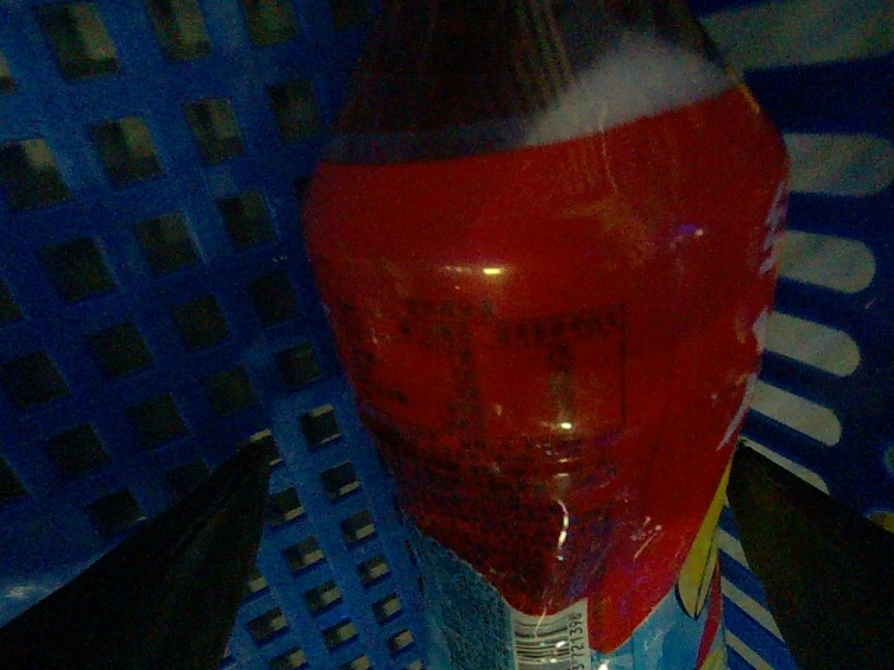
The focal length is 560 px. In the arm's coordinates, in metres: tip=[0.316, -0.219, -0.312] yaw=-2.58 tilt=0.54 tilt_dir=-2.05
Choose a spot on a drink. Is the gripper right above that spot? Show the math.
Drink: at (544, 348)
Where the gripper would land: (491, 466)
Offset right in the picture: about -0.014 m (measured in the arm's xy plane; from this camera angle, the point appears right of the landing spot)
Offset up in the picture: about 0.031 m
Picture right, in the arm's axes = (cos(yaw), sin(yaw)) = (cos(-2.58), sin(-2.58)) = (-0.846, -0.533)
Picture up, in the arm's axes = (-sin(yaw), cos(yaw)) = (0.533, -0.846)
Move = offset right * picture right + offset up * picture up = -0.014 * (-0.846, -0.533) + 0.031 * (0.533, -0.846) = (0.028, -0.019) m
Goal = tip + move = (0.316, -0.219) + (0.028, -0.019) = (0.344, -0.238) m
Length of the move = sqrt(0.028^2 + (-0.019)^2) = 0.034 m
Lined up (within 0.02 m)? 0.034 >= 0.02, so no
